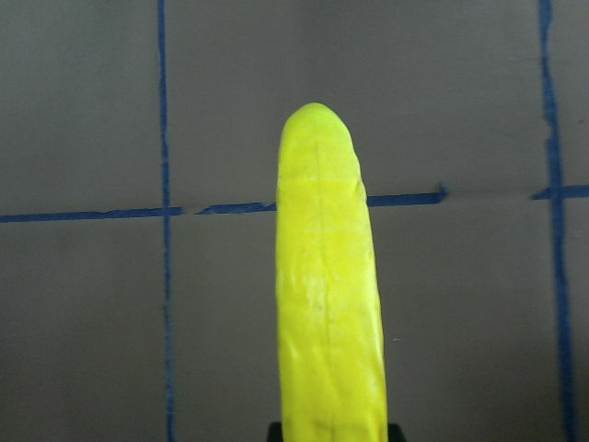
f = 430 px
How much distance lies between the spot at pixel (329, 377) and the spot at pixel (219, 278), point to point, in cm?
36.7
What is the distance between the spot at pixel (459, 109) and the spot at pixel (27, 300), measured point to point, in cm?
59.2
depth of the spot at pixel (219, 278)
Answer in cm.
46.9
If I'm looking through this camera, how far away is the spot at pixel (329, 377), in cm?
11.4
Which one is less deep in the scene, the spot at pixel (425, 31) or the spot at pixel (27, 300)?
spot at pixel (425, 31)
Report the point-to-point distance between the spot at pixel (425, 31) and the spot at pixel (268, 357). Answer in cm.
35.4
